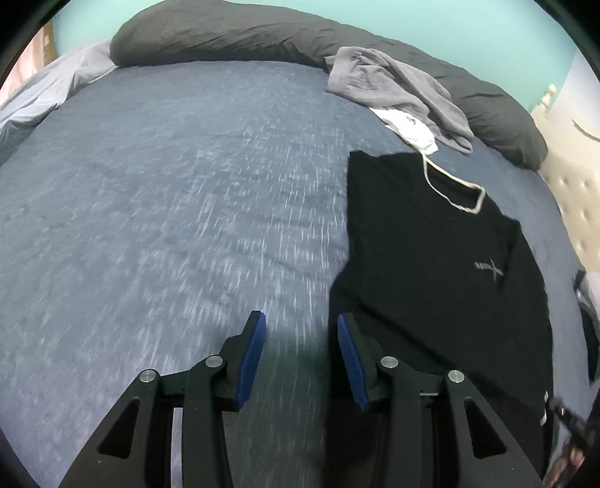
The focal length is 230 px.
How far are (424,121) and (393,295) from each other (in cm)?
47.1

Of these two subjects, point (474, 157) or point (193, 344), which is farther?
point (474, 157)

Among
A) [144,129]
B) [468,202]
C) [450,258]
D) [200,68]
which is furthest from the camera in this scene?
[200,68]

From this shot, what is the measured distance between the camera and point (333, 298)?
17.3 centimetres

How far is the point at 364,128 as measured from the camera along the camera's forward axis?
0.35 metres

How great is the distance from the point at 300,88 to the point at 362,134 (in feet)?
0.66

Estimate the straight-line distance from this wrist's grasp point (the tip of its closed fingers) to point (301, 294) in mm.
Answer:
42

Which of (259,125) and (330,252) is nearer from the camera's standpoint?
(330,252)

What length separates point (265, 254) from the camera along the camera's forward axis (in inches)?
7.23

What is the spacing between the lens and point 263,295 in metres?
0.17

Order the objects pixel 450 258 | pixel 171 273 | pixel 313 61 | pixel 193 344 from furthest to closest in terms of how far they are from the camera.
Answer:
pixel 313 61, pixel 450 258, pixel 171 273, pixel 193 344

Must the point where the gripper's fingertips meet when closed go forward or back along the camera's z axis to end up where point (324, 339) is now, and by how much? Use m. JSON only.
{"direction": "forward", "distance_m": 0.027}

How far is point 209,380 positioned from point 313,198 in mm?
195

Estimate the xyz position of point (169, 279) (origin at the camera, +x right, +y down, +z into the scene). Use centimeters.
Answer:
(-9.8, 1.8, 15.3)

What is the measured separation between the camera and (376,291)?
0.17 m

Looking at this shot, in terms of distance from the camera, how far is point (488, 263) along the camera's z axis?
234 mm

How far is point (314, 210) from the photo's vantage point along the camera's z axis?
21.9 centimetres

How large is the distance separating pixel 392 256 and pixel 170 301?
184 mm

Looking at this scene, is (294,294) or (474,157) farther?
(474,157)

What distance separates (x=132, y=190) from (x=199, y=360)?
183 mm

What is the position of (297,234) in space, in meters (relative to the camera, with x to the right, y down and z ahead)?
(-0.003, -0.018, 0.200)

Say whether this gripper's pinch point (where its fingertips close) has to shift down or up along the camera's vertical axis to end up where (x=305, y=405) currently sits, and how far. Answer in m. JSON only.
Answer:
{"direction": "down", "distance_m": 0.065}

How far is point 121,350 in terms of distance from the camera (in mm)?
115

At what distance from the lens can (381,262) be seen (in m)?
0.19

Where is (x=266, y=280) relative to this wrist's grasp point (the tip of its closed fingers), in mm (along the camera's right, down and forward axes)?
(-25, -16, 41)

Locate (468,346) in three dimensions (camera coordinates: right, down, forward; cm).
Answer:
(14.9, 8.1, 15.3)

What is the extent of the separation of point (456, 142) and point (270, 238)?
24.07 inches
